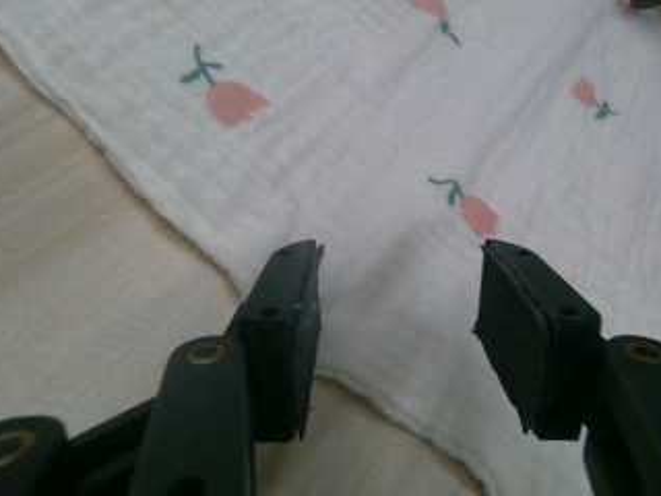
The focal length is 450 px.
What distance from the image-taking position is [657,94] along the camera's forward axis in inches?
8.64

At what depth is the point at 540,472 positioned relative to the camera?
11.8 cm

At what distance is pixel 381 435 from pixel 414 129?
0.099 m

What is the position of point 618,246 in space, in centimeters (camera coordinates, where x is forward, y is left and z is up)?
(16.2, -10.9, 0.0)

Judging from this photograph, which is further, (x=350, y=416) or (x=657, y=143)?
(x=657, y=143)

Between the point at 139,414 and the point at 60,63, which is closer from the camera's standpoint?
the point at 139,414

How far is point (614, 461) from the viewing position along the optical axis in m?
0.061

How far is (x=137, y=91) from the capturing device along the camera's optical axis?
12.6 centimetres

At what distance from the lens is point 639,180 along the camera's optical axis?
18.3cm

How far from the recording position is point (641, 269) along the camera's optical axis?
0.161 meters

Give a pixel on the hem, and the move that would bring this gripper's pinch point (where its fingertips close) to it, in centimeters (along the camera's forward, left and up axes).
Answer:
[379, 395], offset (0.0, 0.4, -3.0)

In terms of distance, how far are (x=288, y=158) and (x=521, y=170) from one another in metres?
0.089

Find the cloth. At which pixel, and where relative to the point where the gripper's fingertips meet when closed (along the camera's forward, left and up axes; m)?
[416, 125], offset (0.042, -0.014, 0.050)

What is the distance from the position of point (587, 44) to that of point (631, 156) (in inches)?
2.67

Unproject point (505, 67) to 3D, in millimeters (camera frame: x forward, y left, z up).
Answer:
(186, -74, 77)

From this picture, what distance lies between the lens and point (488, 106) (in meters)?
0.172

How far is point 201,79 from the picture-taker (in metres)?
0.135

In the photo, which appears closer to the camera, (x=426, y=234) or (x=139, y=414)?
(x=139, y=414)

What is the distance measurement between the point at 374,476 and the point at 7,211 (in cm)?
10.3
